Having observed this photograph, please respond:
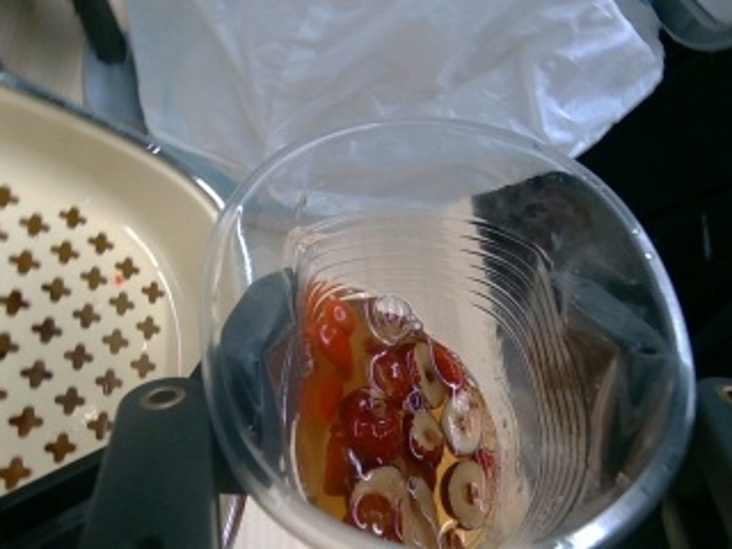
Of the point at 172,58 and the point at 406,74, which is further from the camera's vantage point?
the point at 172,58

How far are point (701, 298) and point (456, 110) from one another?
5.385ft

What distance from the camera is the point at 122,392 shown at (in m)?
0.151

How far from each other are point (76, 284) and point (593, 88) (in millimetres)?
221

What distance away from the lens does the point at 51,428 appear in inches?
5.39

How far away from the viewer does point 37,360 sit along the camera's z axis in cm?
14.0

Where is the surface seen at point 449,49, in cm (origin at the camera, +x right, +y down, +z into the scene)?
(3.2, -8.7, 19.1)

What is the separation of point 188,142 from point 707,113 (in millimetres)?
1492

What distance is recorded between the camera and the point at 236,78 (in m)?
0.220

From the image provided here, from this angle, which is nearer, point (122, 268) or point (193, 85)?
point (122, 268)

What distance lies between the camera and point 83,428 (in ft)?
0.465

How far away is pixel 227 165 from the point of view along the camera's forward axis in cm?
25.8

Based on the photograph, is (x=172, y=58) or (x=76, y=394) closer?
(x=76, y=394)

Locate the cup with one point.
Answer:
(531,264)

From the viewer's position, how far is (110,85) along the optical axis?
0.956 ft

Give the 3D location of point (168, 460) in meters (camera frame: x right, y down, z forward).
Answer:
(-0.025, 0.023, 0.062)

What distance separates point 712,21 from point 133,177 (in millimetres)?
279

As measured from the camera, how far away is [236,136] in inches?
9.55
